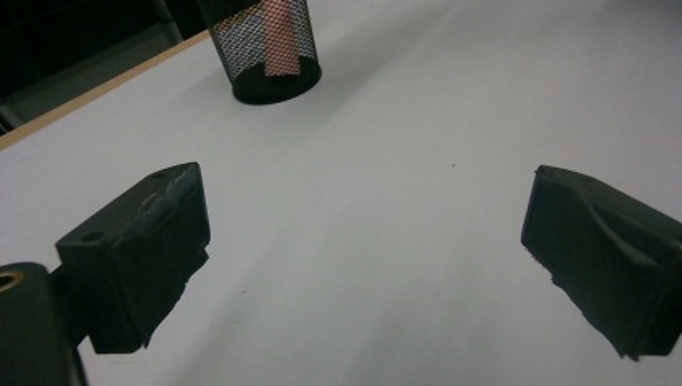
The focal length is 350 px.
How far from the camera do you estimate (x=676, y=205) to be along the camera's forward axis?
162mm

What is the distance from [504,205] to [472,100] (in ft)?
0.344

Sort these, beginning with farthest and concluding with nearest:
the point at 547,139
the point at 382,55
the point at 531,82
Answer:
1. the point at 382,55
2. the point at 531,82
3. the point at 547,139

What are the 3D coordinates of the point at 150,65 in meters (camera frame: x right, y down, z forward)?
(-0.252, -0.170, 0.459)

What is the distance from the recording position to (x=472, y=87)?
0.264 metres

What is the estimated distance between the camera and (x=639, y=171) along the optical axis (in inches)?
7.11

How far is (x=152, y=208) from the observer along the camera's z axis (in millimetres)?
74

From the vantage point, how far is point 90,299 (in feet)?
0.212

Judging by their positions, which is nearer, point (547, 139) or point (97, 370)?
point (97, 370)

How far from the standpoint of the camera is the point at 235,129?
0.275 metres

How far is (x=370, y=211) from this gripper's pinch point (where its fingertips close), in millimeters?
79

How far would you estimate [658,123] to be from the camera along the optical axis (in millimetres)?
204

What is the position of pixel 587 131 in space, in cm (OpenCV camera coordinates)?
(14.9, -3.8, 20.9)

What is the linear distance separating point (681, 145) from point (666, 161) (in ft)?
0.059

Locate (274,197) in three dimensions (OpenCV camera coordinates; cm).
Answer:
(-4.0, 0.2, 21.0)

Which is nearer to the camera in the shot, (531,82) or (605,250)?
(605,250)

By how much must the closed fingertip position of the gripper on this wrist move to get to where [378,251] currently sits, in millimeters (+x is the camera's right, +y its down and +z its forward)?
(8, 26, 58)

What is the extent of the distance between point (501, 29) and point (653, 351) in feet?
1.119

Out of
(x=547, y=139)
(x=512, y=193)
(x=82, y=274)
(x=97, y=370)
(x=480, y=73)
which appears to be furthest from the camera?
(x=480, y=73)

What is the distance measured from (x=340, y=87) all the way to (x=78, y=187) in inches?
8.42

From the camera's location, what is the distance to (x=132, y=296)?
67mm

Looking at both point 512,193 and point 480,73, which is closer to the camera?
point 512,193

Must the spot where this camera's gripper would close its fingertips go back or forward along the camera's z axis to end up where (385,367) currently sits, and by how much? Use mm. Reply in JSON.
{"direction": "forward", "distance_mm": 19}

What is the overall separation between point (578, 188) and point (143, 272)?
0.298 feet

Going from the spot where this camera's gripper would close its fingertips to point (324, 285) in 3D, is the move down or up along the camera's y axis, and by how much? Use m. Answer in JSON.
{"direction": "down", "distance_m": 0.041}

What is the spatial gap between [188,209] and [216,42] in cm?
23.4

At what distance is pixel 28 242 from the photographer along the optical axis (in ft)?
0.708
